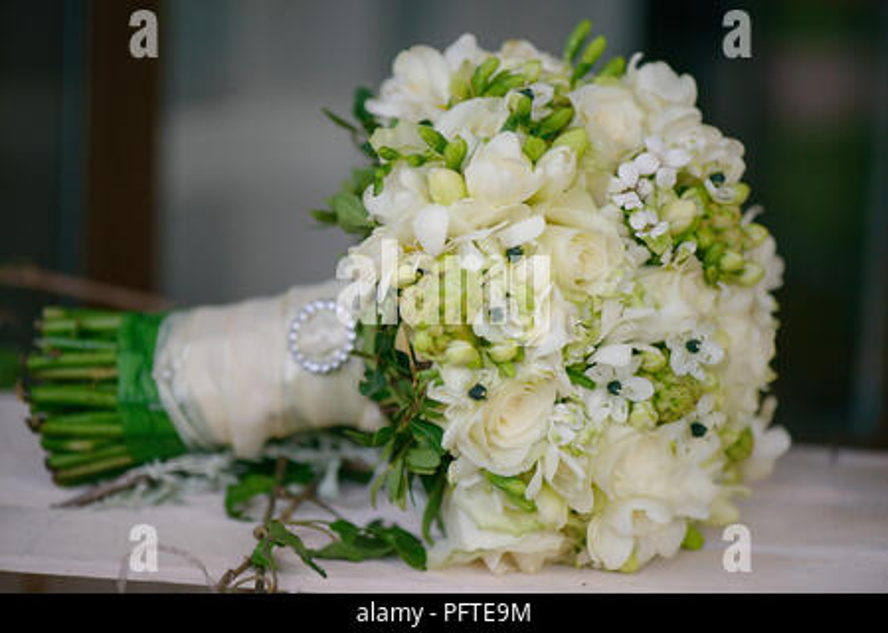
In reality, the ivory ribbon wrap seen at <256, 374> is 2.8 in wide.
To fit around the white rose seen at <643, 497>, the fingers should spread 2.1 in.
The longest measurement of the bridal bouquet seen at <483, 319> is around 11.5 in.
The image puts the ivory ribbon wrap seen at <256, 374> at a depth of 23.8 in.
